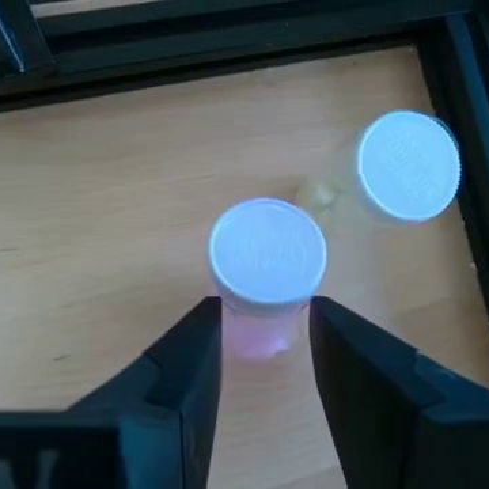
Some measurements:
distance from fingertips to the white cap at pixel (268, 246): 22 millimetres
